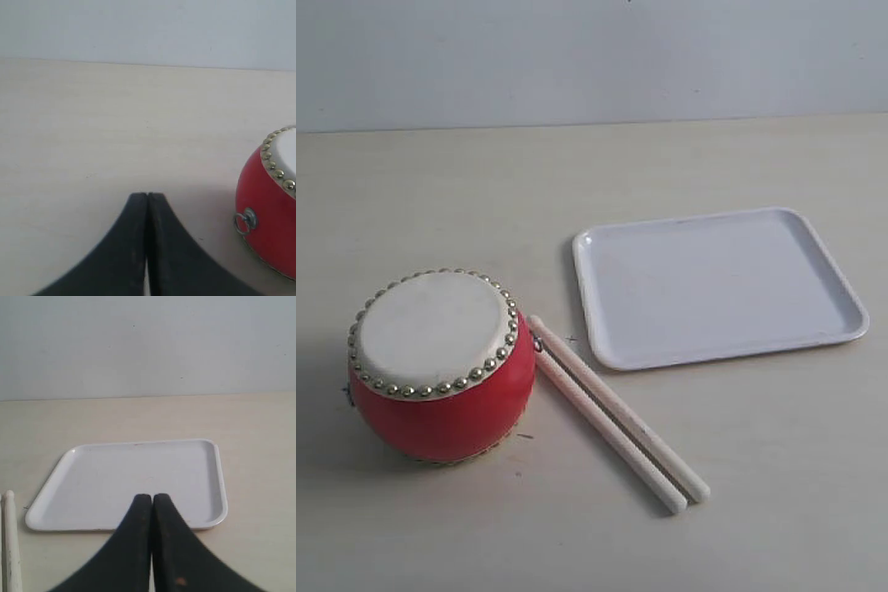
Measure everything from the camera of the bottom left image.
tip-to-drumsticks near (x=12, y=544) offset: 17 cm left, then 19 cm down, then 21 cm forward
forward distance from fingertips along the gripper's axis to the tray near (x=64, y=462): 36 cm
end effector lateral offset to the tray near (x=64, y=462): 14 cm left
